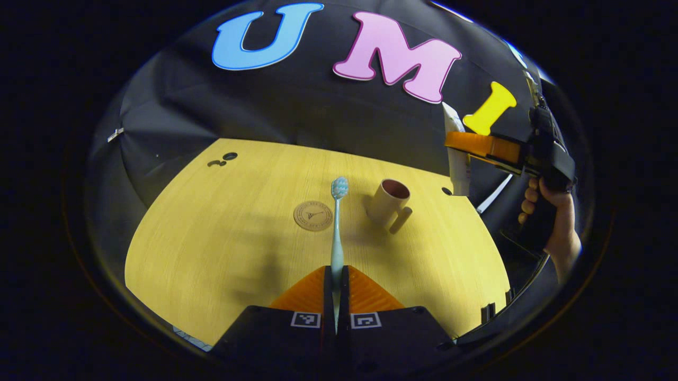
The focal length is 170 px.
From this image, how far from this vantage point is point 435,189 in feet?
1.955

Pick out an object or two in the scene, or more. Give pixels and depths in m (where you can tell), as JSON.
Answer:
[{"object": "white toothpaste tube", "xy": [457, 159]}, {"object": "pale blue toothbrush", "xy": [337, 222]}, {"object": "round brown coaster", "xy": [313, 216], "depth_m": 0.385}, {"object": "yellow wooden tabletop", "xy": [228, 238], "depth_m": 0.283}, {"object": "beige cup", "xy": [389, 203], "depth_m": 0.354}]

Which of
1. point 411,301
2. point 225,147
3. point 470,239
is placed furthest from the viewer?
point 225,147

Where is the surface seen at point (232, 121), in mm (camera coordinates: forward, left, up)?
(489, 396, 308)

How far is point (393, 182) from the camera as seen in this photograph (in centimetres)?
40.0

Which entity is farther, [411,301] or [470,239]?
[470,239]

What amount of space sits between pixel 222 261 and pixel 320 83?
0.563m

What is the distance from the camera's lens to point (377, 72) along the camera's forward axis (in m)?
0.360

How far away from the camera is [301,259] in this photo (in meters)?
0.295

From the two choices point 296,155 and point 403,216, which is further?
point 296,155

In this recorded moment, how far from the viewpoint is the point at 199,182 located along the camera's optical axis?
0.376 metres

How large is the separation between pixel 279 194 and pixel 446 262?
478 millimetres

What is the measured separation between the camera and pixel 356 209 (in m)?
0.431

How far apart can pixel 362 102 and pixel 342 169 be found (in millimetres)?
264

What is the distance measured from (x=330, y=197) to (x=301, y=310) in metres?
0.386

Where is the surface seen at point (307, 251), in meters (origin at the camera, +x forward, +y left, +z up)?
(0.311, 0.061, -0.128)

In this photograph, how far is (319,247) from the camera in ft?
1.065

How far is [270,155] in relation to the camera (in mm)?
559
